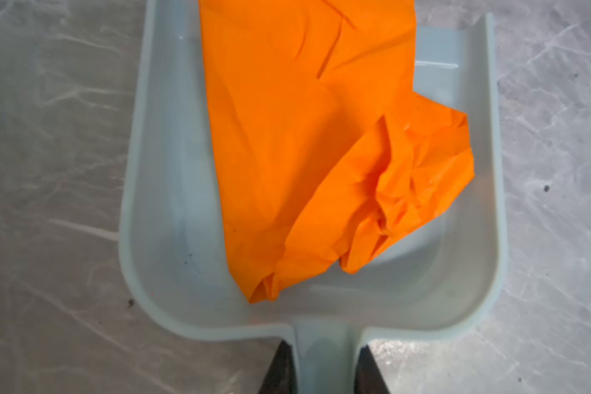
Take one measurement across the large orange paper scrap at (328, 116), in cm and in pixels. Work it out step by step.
True span ≈ 8.5 cm
Endpoints: (211, 132), (437, 103)
Span in the image = sqrt((437 - 211)^2 + (132 - 103)^2) = 228 px
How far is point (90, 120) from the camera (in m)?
0.11
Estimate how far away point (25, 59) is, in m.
0.11
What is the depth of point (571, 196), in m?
0.12
